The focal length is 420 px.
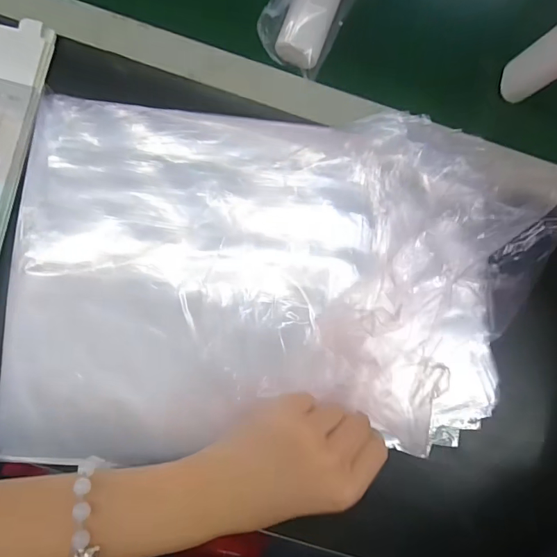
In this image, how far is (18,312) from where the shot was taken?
27.3cm

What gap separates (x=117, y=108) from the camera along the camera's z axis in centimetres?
32.7

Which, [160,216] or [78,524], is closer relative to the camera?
[78,524]

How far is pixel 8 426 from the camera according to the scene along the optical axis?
27.0 cm

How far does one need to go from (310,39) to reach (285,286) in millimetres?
192

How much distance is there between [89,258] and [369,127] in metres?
0.23

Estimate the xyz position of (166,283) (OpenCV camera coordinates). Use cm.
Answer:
(-7.3, 0.6, 27.0)

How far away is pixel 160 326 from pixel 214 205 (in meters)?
0.09

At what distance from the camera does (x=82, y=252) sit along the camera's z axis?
273 millimetres

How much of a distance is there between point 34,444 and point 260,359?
0.17 m

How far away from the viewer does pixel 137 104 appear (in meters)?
0.33

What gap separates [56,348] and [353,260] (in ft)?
0.68

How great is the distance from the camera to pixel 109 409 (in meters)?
0.27

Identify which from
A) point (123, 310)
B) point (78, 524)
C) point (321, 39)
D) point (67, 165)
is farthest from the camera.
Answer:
point (321, 39)

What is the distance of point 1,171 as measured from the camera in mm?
301

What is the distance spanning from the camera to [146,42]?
1.123ft

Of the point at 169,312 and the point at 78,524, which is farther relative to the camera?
the point at 169,312

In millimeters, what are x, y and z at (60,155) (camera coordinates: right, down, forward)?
(-155, -84, 304)

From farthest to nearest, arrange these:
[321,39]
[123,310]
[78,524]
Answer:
[321,39], [123,310], [78,524]

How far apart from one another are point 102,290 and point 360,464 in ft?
0.63

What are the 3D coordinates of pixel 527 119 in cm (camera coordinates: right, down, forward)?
(20.5, -12.7, 37.3)

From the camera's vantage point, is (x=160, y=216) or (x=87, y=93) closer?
(x=160, y=216)

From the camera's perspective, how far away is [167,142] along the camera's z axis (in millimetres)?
317
